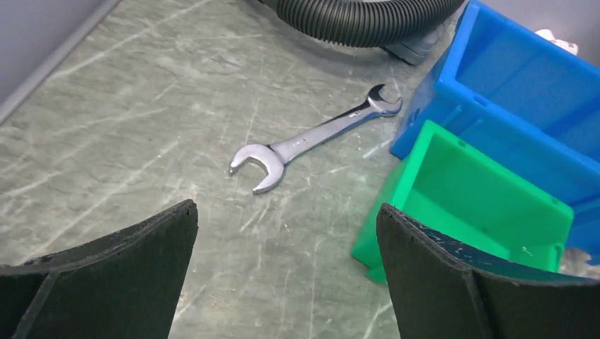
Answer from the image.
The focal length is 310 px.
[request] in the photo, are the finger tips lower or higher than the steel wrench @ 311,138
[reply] lower
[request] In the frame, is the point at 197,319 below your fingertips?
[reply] yes
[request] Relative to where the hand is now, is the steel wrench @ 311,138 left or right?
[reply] right
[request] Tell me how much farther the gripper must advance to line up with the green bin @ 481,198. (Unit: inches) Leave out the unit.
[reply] 3.3
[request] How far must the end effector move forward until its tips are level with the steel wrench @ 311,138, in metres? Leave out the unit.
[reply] 0.141
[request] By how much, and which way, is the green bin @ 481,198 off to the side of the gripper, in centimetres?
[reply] right 17.9
